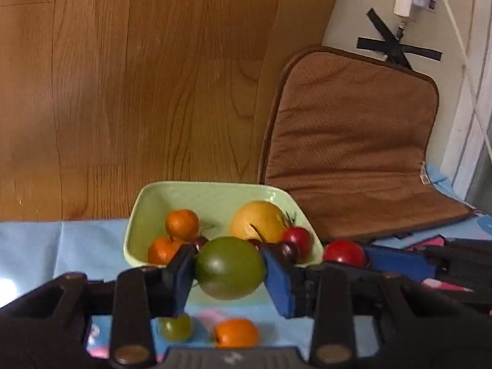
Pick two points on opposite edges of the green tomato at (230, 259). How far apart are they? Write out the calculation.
True span ~ 2.7 cm
Opposite edges: (230, 236), (230, 299)
Apparent span = 299 - 236 = 63 px
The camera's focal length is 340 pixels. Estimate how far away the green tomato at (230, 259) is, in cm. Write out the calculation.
Distance from the camera = focal length * true span / apparent span = 340 * 2.7 / 63 = 14.6 cm
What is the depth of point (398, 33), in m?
0.49
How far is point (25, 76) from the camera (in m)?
0.33
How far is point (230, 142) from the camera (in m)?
0.48
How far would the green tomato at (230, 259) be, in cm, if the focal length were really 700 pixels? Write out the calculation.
Distance from the camera = focal length * true span / apparent span = 700 * 2.7 / 63 = 30.0 cm
